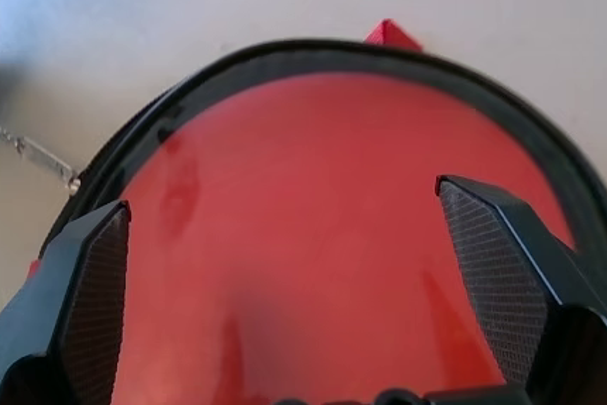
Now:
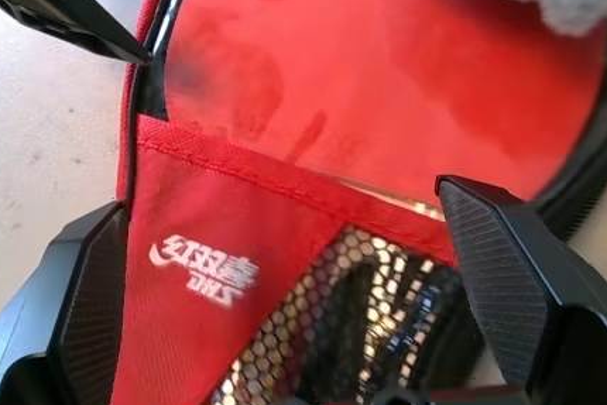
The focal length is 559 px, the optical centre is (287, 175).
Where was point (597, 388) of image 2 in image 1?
on the gripper
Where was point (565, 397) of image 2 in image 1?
on the gripper
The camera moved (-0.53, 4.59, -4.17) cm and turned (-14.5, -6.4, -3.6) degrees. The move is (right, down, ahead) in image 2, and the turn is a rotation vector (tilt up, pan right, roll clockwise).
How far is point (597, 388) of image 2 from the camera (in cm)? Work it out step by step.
Match in image 1: it moves with the camera, so can't triangulate
Estimated depth: about 8.2 cm
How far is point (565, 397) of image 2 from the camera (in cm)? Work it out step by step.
Match in image 1: it moves with the camera, so can't triangulate
Estimated depth: about 9.1 cm
